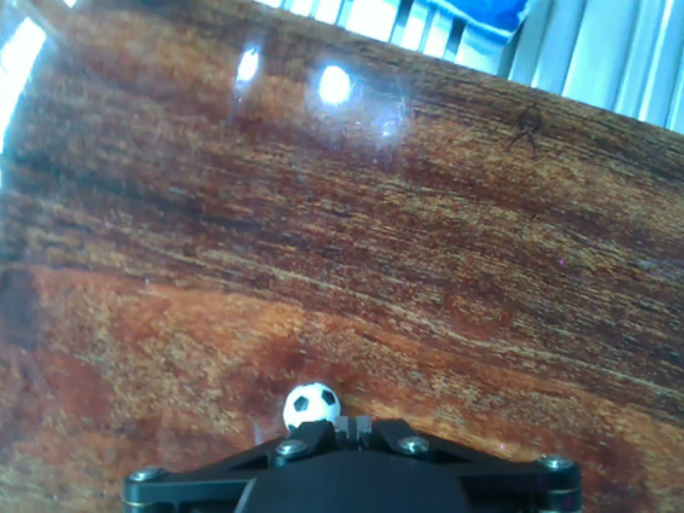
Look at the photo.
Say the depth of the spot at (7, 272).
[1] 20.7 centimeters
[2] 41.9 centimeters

[2]

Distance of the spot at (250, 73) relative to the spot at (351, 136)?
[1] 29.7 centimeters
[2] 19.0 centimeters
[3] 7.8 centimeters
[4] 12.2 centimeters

[3]

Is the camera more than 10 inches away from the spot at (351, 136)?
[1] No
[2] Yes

[2]

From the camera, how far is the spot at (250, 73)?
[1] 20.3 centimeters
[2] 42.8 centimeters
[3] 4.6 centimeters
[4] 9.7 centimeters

[2]

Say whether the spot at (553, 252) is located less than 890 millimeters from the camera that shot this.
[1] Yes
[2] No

[1]

